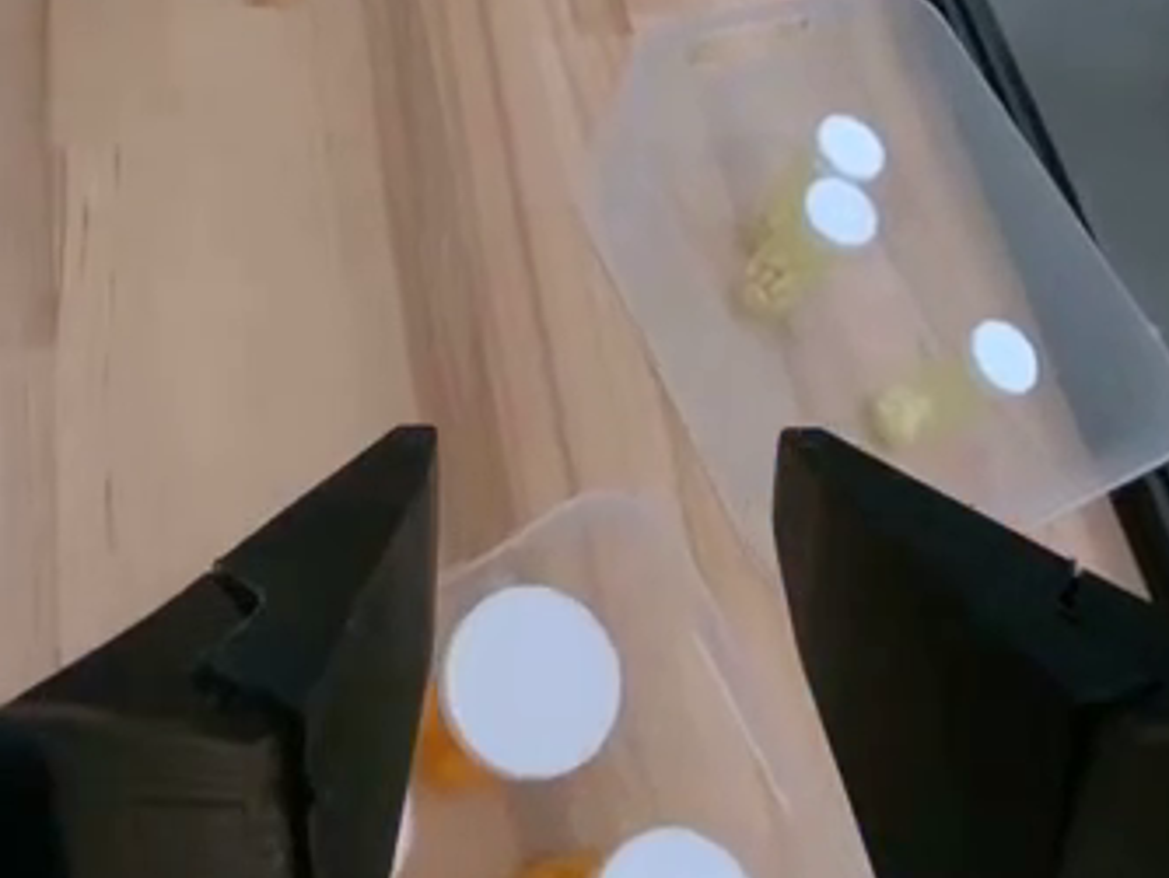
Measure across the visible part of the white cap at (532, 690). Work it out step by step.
Real span ≈ 4.5 cm
Opposite edges: (532, 585), (532, 778)
Apparent span = 778 - 585 = 193 px
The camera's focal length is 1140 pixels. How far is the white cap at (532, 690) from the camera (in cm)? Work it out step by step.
Distance = focal length * real span / apparent span = 1140 * 4.5 / 193 = 26.6 cm
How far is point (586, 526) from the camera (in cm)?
37.6
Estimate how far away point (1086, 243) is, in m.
0.392
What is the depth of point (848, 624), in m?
0.089
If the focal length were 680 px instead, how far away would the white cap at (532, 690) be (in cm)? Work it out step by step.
Distance = focal length * real span / apparent span = 680 * 4.5 / 193 = 15.9 cm
